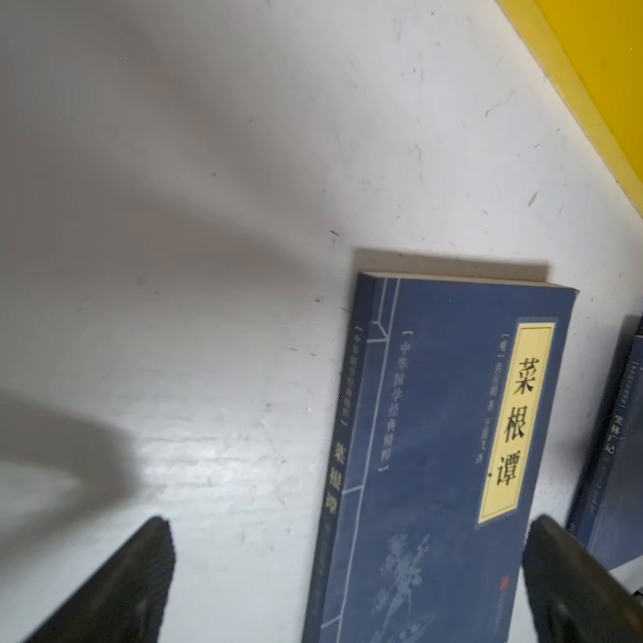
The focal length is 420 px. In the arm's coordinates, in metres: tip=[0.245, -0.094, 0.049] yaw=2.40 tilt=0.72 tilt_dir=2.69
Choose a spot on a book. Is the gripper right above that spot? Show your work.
Book: at (454, 349)
Where the gripper would land: (255, 453)
Error right in the image ~ 0.078 m
Error up in the image ~ 0.014 m
Image right, in the arm's axes = (cos(yaw), sin(yaw)) = (cos(2.40), sin(2.40)) = (-0.737, 0.675)
Image up, in the arm's axes = (-sin(yaw), cos(yaw)) = (-0.675, -0.737)
Move = error right * image right + error up * image up = 0.078 * (-0.737, 0.675) + 0.014 * (-0.675, -0.737) = (-0.067, 0.042) m
Target = tip + move = (0.245, -0.094) + (-0.067, 0.042) = (0.178, -0.052) m
Length of the move = sqrt((-0.067)**2 + 0.042**2) = 0.079 m
Lined up (within 0.02 m)? 0.079 >= 0.02, so no
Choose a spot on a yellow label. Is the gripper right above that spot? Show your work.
Yellow label: at (533, 336)
Where the gripper would land: (255, 453)
Error right in the image ~ 0.131 m
Error up in the image ~ 0.008 m
Image right, in the arm's axes = (cos(yaw), sin(yaw)) = (cos(2.40), sin(2.40)) = (-0.737, 0.675)
Image up, in the arm's axes = (-sin(yaw), cos(yaw)) = (-0.675, -0.737)
Move = error right * image right + error up * image up = 0.131 * (-0.737, 0.675) + 0.008 * (-0.675, -0.737) = (-0.102, 0.083) m
Target = tip + move = (0.245, -0.094) + (-0.102, 0.083) = (0.143, -0.011) m
Length of the move = sqrt((-0.102)**2 + 0.083**2) = 0.132 m
Lined up (within 0.02 m)? 0.132 >= 0.02, so no
